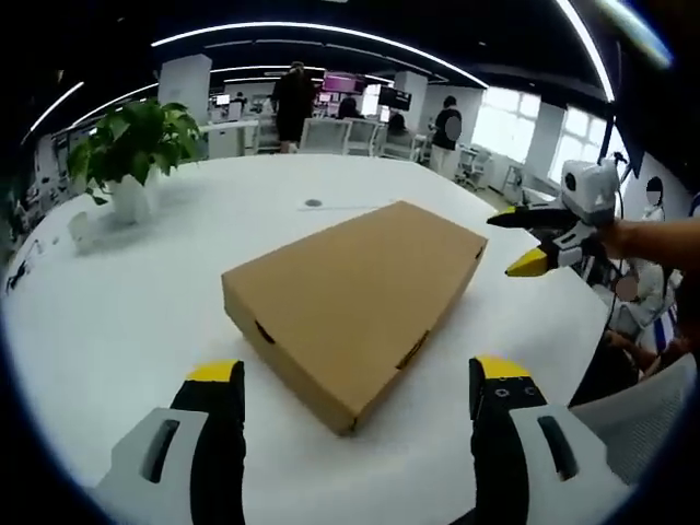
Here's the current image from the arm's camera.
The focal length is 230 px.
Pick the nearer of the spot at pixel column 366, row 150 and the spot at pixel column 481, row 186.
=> spot at pixel column 366, row 150
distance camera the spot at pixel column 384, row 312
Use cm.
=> 16.6
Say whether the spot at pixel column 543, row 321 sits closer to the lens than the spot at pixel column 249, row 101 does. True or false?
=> true
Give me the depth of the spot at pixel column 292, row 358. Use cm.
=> 12.6
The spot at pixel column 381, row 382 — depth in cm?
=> 12.0
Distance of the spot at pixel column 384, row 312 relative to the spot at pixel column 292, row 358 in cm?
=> 7.4
